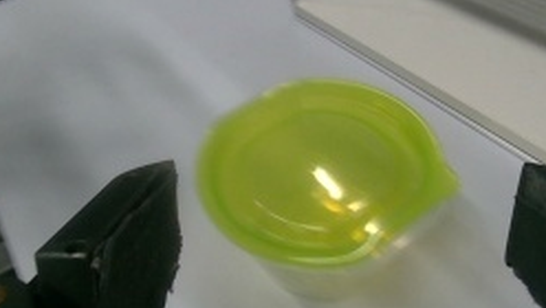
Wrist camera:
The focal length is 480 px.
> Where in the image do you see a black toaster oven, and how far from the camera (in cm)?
Black toaster oven not visible
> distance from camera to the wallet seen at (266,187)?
Not in frame
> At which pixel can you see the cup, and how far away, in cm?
(326,181), 20.4 cm
